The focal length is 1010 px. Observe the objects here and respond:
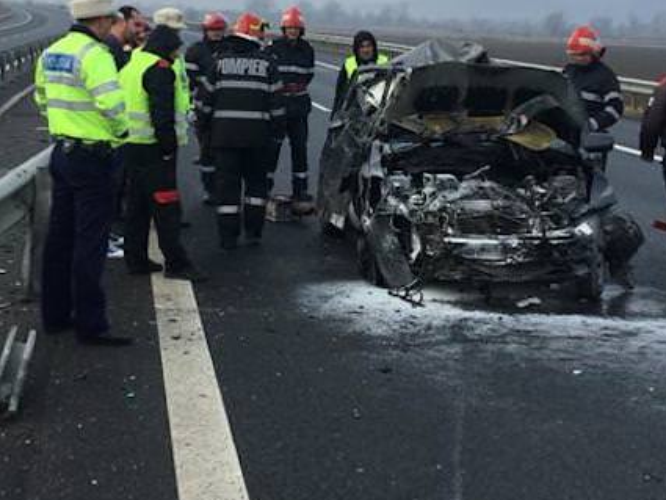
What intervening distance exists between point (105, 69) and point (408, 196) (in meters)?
2.34

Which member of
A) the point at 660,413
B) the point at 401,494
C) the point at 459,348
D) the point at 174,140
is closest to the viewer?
the point at 401,494

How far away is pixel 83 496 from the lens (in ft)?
11.8

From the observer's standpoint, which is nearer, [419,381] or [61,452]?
[61,452]

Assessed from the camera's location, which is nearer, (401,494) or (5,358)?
(401,494)

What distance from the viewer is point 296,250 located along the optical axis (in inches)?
319

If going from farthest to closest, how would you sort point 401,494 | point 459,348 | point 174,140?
point 174,140 > point 459,348 > point 401,494

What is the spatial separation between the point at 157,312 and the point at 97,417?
175 centimetres

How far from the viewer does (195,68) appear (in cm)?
853

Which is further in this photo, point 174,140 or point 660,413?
point 174,140

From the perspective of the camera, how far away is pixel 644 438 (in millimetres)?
4299

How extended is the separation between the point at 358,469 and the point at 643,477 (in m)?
1.10

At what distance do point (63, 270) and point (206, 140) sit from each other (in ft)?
10.7

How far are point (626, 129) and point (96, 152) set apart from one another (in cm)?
1472

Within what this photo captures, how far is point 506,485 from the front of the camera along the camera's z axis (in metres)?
3.80

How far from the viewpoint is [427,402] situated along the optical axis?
15.3 feet

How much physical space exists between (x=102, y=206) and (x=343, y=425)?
1.97 m

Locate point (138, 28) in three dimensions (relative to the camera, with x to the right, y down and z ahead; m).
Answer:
(-1.82, -2.07, 9.37)

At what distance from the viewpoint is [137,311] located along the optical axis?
6104mm

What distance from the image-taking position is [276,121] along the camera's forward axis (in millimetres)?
8530

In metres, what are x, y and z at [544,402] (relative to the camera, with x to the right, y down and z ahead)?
(0.99, 0.71, 4.70)

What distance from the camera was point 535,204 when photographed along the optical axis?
6726mm

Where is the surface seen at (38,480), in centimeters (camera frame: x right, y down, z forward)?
(-109, 85, 372)
